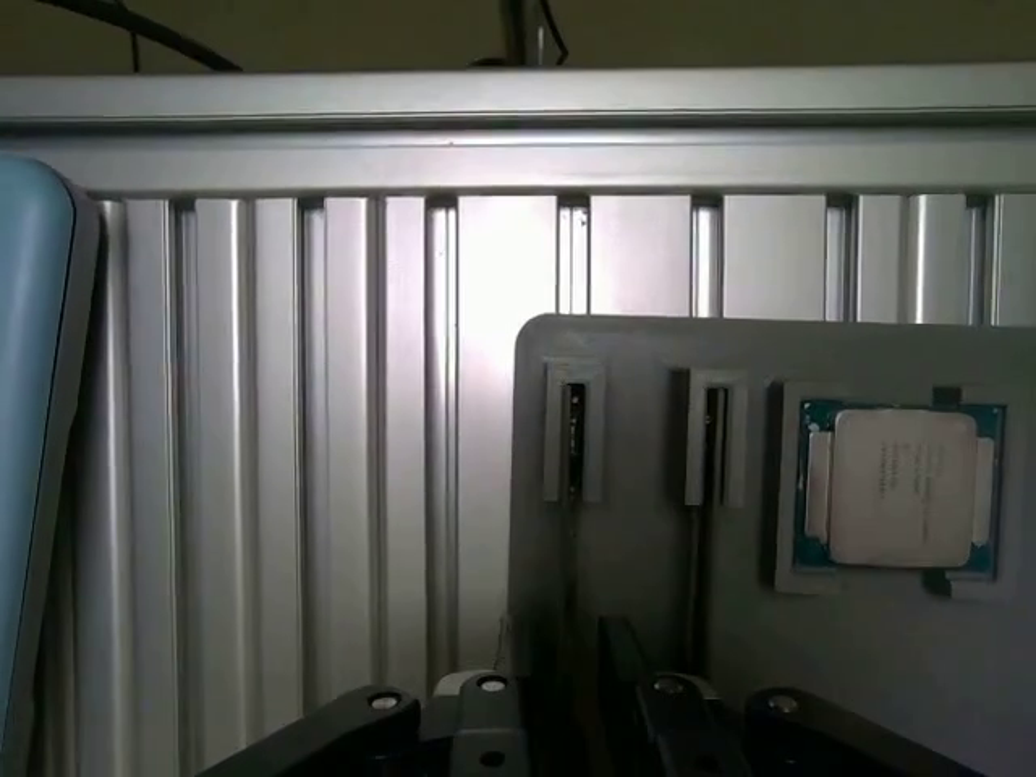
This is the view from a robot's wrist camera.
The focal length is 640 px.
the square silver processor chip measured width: 1.5 inches.
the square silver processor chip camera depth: 6.6 inches.
